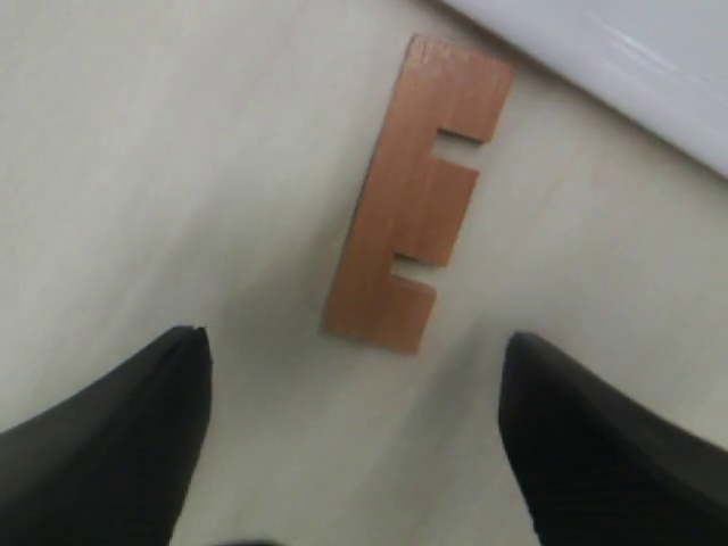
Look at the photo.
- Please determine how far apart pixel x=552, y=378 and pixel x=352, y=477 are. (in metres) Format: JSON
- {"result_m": 0.083}
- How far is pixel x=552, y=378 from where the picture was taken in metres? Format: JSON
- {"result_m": 0.095}
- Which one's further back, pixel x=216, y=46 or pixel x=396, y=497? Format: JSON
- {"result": "pixel x=396, y=497"}
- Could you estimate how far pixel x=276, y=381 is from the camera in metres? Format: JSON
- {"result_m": 0.152}
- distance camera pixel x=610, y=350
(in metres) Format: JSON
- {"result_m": 0.149}
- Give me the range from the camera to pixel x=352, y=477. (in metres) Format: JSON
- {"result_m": 0.158}
